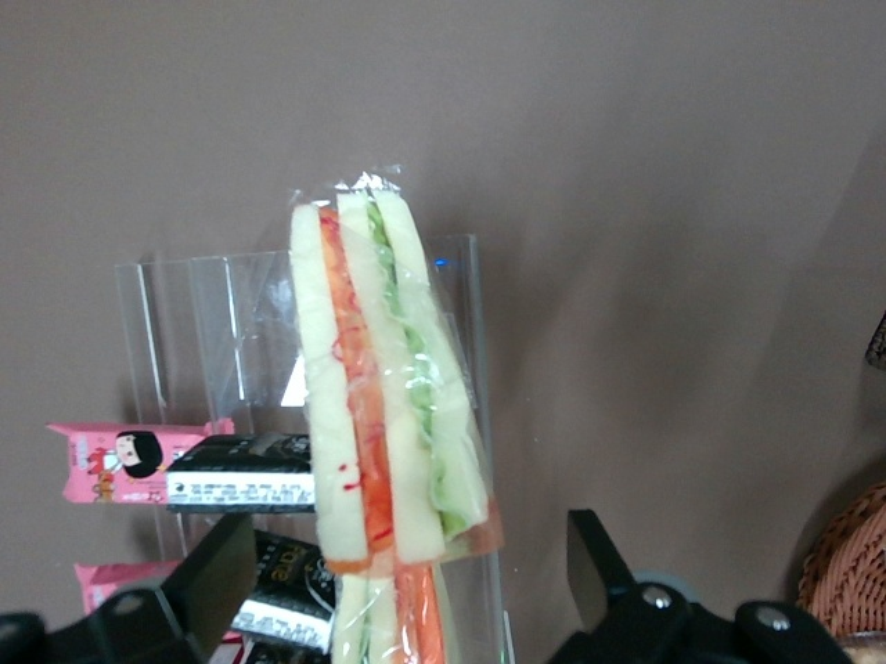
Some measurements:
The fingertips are 241 mm off the table.
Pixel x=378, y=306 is 200 mm above the table.
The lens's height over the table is 386 mm.
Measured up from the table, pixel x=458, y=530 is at 253 mm.
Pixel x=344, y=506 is 251 mm above the table.
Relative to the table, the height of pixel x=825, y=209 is 0 mm.
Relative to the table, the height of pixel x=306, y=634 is 142 mm.
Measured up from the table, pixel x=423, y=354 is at 213 mm.
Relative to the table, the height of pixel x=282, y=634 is 142 mm.
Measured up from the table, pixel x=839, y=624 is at 57 mm.
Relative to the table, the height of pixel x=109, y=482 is 68 mm.
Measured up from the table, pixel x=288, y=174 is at 0 mm.
